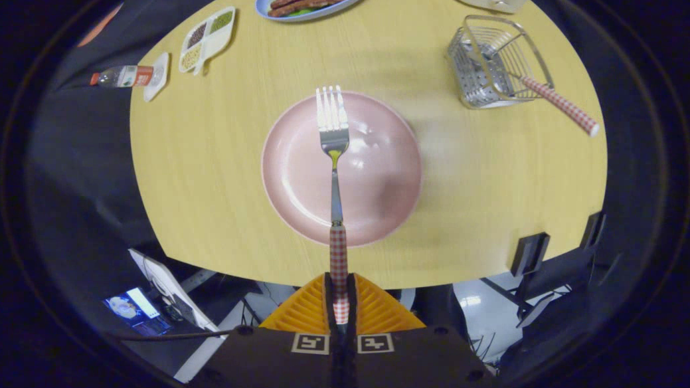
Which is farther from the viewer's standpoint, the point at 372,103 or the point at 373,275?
the point at 373,275

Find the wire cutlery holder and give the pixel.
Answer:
[491,64]

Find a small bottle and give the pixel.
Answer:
[123, 76]

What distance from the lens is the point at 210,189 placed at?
1.104 ft

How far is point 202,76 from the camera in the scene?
274mm

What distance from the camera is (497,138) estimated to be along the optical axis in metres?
0.20

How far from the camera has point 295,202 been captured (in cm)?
28.3

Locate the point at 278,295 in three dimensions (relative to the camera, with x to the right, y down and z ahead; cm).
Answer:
(-49.7, 87.6, 138.0)

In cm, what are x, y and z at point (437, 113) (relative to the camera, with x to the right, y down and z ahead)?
(11.0, -10.7, 21.8)

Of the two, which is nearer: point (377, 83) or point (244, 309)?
point (377, 83)

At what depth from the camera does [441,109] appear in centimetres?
21.6

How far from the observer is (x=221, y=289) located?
1.14 m

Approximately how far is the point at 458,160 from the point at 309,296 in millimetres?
225

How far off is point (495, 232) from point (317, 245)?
258 mm

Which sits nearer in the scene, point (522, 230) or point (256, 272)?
point (522, 230)

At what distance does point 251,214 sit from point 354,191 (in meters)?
0.18

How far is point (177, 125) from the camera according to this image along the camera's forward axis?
0.32 m

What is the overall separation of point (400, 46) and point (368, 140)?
15.3cm

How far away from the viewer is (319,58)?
23.0 cm

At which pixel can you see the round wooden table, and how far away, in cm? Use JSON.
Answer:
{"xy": [210, 161], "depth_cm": 31.8}

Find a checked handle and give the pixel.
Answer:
[558, 103]

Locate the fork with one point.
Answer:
(335, 152)

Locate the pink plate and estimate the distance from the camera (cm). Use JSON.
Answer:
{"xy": [376, 173], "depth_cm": 25.0}
